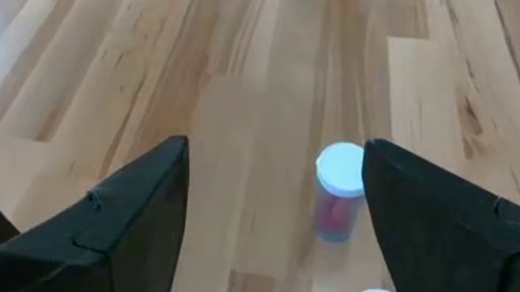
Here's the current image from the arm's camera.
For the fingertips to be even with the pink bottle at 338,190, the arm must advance 8.8 cm.
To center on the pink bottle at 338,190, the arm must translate right.
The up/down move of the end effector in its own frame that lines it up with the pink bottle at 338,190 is 6.6 cm down.
